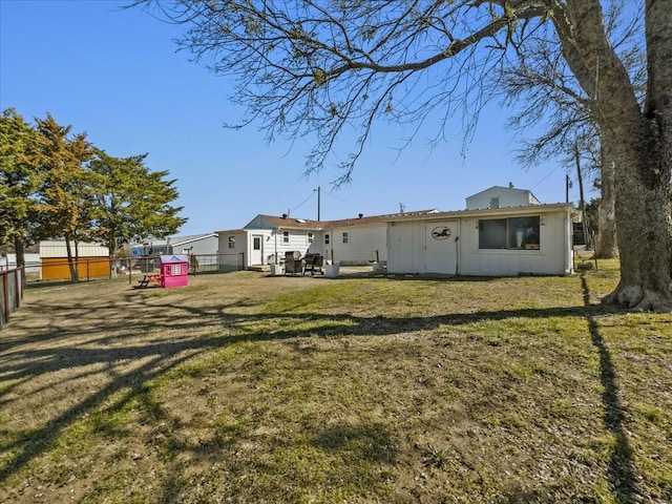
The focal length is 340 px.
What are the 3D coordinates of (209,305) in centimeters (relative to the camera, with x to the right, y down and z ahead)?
(-300, 126, 812)

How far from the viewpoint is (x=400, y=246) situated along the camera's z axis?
14.0 m

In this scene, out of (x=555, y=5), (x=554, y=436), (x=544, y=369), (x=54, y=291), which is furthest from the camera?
(x=54, y=291)

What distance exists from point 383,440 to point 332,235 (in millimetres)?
21458

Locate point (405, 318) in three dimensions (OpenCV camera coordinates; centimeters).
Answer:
(115, 109, 562)

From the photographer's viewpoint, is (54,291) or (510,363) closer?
(510,363)

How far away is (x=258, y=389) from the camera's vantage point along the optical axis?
330 centimetres

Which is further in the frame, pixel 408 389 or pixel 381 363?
pixel 381 363

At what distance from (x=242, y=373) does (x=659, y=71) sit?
7.06 m

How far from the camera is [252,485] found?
6.74 feet

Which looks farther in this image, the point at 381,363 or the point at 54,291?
the point at 54,291

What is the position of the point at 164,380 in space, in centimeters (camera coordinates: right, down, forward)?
(-182, 137, 363)

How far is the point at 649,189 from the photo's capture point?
4938 millimetres

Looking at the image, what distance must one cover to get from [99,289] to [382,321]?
11.7m

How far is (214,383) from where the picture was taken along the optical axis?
349cm

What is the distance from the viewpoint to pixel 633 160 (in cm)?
501

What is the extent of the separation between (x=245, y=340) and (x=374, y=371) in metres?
2.13

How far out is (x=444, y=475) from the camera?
6.71ft

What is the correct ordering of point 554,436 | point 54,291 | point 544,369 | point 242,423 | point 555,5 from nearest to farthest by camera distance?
point 554,436, point 242,423, point 544,369, point 555,5, point 54,291

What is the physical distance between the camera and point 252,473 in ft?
7.09

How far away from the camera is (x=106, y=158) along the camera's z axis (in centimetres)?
1888

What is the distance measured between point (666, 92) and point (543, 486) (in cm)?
590

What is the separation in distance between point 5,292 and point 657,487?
35.0 feet
